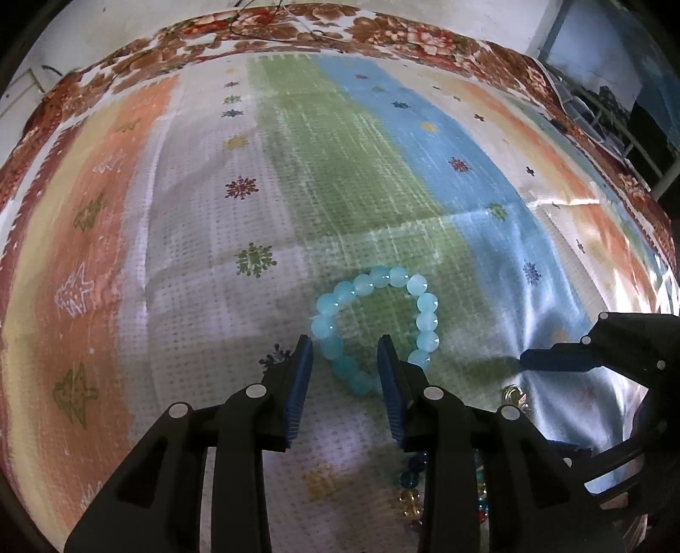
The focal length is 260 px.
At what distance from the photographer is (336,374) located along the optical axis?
0.116 metres

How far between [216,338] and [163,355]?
0.031m

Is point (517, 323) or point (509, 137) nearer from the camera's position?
point (517, 323)

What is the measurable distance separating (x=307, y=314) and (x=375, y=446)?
7.3 cm

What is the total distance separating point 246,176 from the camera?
0.535 ft

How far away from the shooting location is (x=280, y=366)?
9.3cm

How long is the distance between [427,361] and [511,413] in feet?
0.211

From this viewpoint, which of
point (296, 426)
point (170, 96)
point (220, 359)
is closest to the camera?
point (296, 426)

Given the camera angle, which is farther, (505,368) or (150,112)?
(150,112)

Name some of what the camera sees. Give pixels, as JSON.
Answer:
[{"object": "pale wall", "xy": [127, 30]}]

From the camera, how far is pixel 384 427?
0.108 m

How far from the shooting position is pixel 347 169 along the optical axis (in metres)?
0.181

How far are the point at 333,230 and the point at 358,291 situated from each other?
0.133 feet

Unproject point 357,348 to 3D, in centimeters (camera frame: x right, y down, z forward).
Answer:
(0.6, 3.3, 12.3)

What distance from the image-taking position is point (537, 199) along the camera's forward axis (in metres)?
0.221

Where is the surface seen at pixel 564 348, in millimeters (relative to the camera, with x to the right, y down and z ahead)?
(139, 43, 117)

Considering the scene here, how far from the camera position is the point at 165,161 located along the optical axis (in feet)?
0.531

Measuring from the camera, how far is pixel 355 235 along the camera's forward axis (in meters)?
0.153
